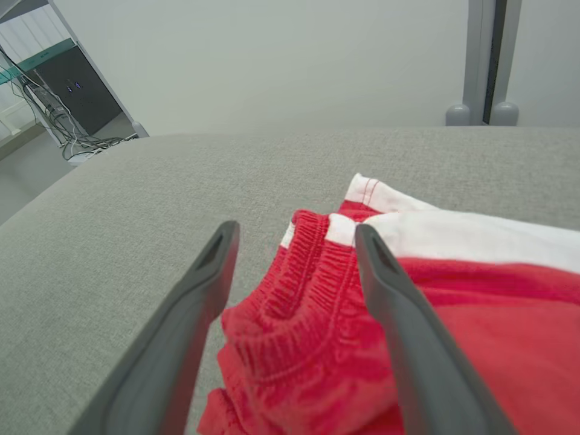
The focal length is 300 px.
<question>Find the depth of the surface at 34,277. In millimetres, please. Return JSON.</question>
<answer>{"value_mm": 287}</answer>
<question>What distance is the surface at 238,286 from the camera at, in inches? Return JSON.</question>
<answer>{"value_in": 7.7}</answer>
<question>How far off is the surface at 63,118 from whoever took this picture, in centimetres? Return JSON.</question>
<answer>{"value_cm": 167.1}</answer>
